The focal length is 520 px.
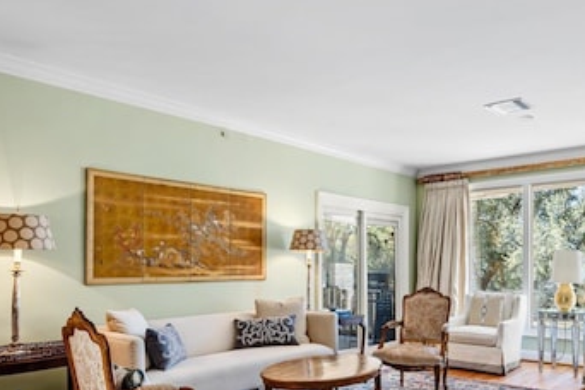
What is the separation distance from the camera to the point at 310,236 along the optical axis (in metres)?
5.35

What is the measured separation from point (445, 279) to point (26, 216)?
17.2 feet

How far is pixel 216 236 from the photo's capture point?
497 centimetres

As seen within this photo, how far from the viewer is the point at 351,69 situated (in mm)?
3917

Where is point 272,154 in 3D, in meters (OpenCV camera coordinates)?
(-0.19, -0.40, 5.65)

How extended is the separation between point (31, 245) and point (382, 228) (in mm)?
4648

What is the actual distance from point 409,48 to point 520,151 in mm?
3481

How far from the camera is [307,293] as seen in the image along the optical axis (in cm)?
574

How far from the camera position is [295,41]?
350cm

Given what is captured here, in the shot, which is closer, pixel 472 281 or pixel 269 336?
pixel 269 336

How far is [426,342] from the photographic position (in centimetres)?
508

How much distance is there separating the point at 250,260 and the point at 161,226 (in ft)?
3.39

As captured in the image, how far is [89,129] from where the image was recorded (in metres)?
4.29

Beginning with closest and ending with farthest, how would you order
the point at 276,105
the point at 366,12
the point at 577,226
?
the point at 366,12 → the point at 276,105 → the point at 577,226

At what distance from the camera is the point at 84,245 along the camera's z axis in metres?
4.12

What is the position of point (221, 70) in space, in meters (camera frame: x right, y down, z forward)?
(-0.50, -0.88, 4.04)

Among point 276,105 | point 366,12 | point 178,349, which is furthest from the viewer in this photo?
point 276,105

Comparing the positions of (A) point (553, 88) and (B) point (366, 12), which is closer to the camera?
(B) point (366, 12)

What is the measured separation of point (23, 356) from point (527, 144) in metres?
5.39

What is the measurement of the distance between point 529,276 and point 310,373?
4313 millimetres

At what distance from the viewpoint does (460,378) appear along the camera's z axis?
5133 mm

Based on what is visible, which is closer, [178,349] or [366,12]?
[366,12]

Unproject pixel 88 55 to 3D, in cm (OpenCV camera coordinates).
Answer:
(-138, -93, 386)
